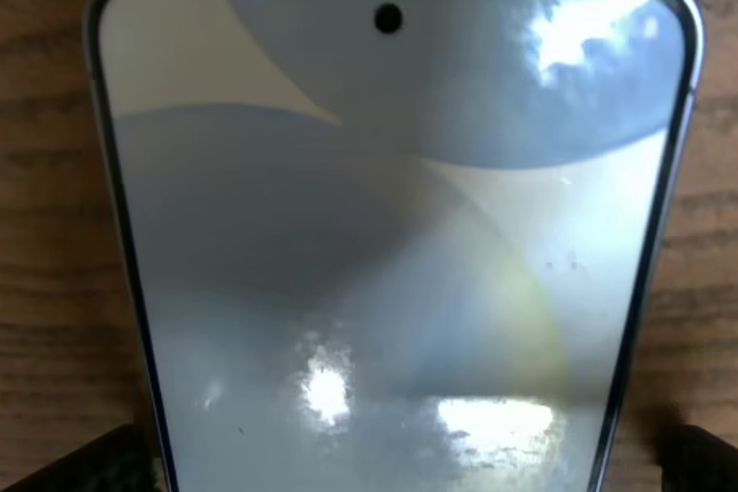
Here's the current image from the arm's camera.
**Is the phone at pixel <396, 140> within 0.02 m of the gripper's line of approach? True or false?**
False

